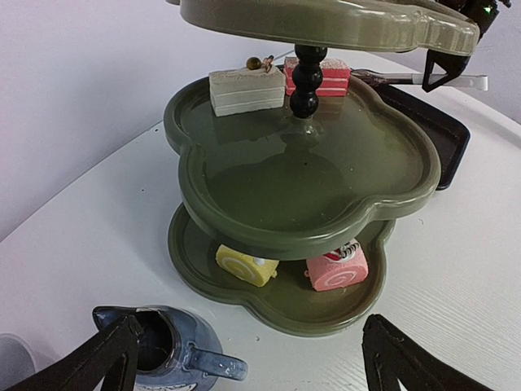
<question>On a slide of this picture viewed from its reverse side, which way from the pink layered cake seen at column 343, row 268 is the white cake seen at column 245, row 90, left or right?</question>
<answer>right</answer>
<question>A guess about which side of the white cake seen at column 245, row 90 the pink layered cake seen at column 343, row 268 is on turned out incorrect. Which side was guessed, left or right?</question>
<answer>left</answer>
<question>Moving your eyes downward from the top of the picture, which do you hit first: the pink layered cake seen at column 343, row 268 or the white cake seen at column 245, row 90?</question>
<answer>the white cake</answer>
